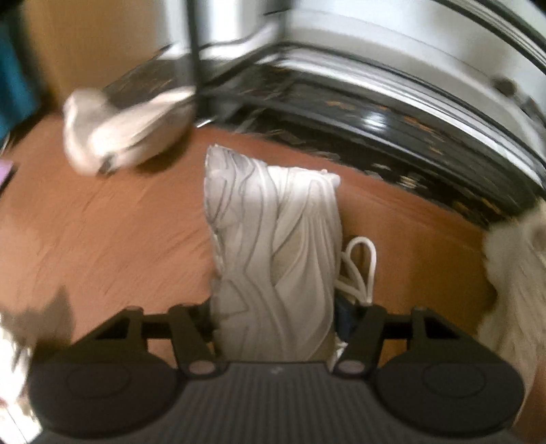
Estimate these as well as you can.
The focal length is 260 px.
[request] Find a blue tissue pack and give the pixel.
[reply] There isn't a blue tissue pack in this view.
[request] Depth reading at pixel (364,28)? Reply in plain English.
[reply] It's roughly 894mm from the lens.
